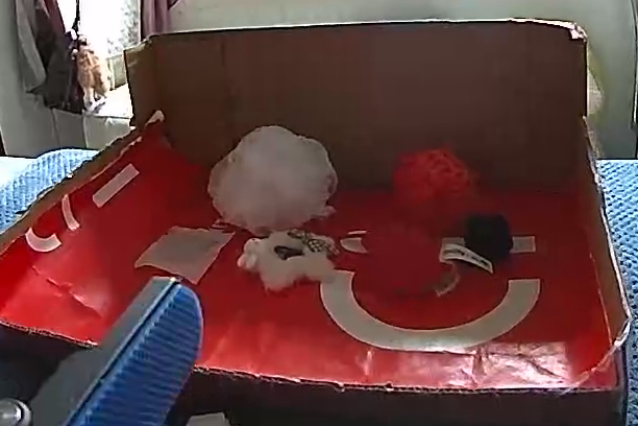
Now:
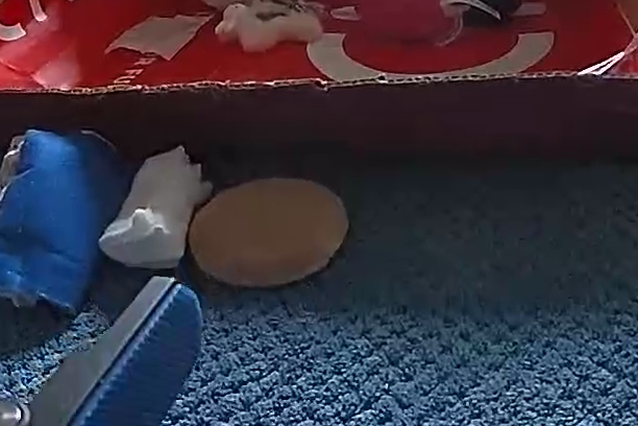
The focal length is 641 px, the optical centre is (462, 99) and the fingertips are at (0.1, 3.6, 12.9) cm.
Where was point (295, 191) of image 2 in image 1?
out of view
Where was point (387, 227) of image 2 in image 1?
out of view
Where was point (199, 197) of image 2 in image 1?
out of view
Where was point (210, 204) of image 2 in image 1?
out of view
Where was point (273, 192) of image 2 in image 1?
out of view
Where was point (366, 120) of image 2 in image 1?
[375, 409]
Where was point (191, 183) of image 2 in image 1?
out of view
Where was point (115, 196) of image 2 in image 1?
out of view
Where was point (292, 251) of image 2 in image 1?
out of view
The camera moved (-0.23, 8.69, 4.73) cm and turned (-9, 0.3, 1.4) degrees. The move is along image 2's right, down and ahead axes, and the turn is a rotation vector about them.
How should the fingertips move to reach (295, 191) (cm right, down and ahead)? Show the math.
Match in image 1: out of view, so can't triangulate
Depth by eye ≈ 22.4 cm
Right of the camera ≈ -6.0 cm
Down from the camera ≈ 3.3 cm
From the fingertips = (right, down, depth) - fingertips = (-6.0, 3.3, 22.4) - (0.1, 3.6, 12.9) = (-6.1, -0.3, 9.5) cm
Would closing now pinch that exact spot? no
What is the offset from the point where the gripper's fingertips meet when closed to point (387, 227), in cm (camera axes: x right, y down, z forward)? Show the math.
Match in image 1: out of view, so can't triangulate
Depth by eye ≈ 21.2 cm
Right of the camera = (x - centre x) × depth / focal length = (387 - 462) × 21.2 / 641 = -2.5 cm
Down from the camera = (y - centre y) × depth / focal length = (227 - 99) × 21.2 / 641 = 4.2 cm
From the fingertips = (right, down, depth) - fingertips = (-2.5, 4.2, 21.2) - (0.1, 3.6, 12.9) = (-2.6, 0.6, 8.3) cm
Would closing now pinch that exact spot? no
